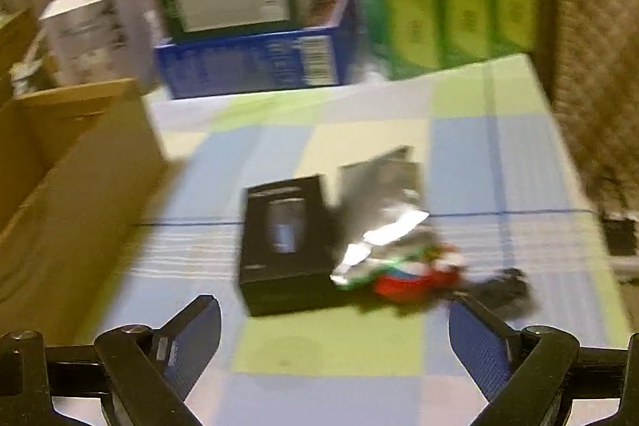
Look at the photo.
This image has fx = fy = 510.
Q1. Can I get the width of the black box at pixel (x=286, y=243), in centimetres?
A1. 8cm.

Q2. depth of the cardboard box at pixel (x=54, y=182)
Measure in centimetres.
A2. 40cm.

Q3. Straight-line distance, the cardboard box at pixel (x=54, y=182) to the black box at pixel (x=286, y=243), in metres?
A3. 0.22m.

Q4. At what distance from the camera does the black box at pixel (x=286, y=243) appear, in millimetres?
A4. 417mm.

